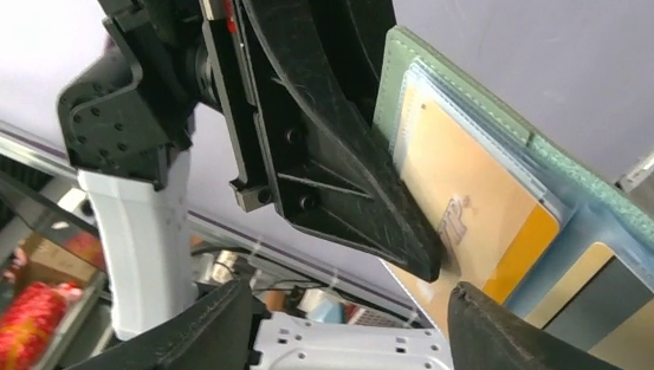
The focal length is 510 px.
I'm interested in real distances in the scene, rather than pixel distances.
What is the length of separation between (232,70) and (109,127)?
13.0cm

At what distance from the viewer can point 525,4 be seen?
56.0cm

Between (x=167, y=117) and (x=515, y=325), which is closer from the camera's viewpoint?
(x=515, y=325)

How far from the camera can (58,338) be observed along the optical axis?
3680 mm

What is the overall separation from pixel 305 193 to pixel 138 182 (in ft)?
0.520

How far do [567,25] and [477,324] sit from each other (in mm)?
555

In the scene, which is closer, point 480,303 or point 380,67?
point 480,303

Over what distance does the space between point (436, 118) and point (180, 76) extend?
189 millimetres

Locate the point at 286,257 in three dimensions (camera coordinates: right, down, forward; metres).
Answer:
(-0.060, 0.111, 0.784)

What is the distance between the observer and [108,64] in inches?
11.58

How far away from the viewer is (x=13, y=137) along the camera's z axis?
0.727 metres

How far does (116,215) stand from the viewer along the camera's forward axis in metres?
0.347

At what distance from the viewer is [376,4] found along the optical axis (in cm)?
19.9

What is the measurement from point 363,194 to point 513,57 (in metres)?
0.481

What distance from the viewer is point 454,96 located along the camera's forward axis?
0.144 m

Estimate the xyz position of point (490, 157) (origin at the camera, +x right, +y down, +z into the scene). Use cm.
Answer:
(4.5, -0.7, 14.0)

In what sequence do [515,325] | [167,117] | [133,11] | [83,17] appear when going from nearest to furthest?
1. [515,325]
2. [133,11]
3. [167,117]
4. [83,17]

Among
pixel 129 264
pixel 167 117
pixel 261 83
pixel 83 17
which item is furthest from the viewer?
pixel 83 17

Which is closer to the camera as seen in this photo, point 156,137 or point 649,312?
point 649,312

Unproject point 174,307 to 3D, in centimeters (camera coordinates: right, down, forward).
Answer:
(-12.2, 9.9, 41.1)

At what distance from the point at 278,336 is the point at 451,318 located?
1.105ft

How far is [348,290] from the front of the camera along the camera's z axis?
2.640 ft

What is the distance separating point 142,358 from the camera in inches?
3.36
